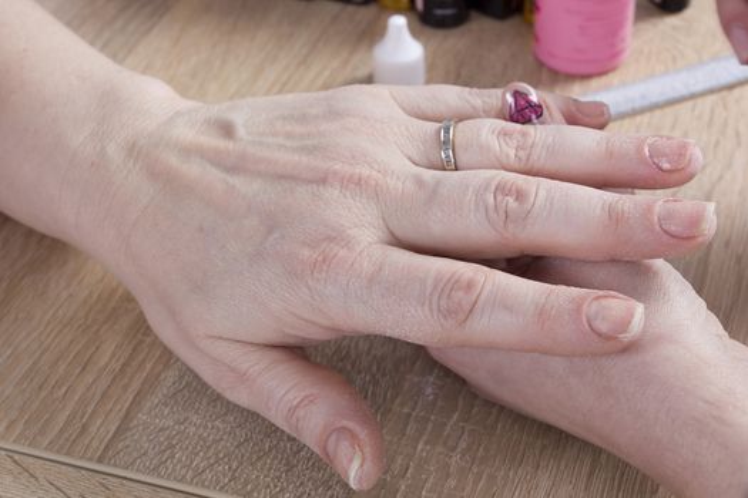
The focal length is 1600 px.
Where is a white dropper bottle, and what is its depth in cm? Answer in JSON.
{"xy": [399, 56], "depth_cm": 88.4}
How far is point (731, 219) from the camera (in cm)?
80.2
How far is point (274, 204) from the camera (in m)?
0.729
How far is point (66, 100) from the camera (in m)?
0.805
